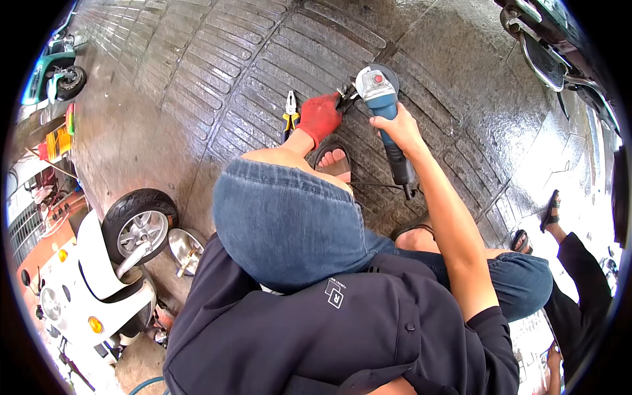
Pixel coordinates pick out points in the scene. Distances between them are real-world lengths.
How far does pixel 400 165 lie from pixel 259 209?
369 millimetres

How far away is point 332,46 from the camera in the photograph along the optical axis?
432 millimetres

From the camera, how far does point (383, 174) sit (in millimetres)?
557

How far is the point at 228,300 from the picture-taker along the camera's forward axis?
0.578 ft

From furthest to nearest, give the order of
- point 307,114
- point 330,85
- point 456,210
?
1. point 330,85
2. point 307,114
3. point 456,210

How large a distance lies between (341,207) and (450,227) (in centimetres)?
23.3

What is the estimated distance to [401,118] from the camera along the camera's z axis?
36.9cm

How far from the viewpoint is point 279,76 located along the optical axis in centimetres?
48.5

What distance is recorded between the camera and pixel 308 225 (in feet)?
0.481

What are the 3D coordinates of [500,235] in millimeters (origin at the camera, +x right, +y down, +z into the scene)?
(782, 167, 595)

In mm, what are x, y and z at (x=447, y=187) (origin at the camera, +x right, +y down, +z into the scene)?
(226, -16, 306)

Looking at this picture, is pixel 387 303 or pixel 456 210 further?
pixel 456 210

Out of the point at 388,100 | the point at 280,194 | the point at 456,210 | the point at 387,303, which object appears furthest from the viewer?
the point at 388,100

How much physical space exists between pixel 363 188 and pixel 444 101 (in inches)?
14.02

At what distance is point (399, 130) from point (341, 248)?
0.921 ft

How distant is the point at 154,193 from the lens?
54.9 cm

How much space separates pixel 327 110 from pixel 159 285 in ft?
4.857

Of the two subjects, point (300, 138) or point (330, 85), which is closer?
point (300, 138)

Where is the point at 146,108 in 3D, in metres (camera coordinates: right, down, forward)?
(-0.722, -0.368, 0.553)

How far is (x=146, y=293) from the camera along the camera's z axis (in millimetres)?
621

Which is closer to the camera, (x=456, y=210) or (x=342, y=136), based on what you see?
(x=456, y=210)

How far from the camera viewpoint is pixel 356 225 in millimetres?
208

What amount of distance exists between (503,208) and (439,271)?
0.509 m
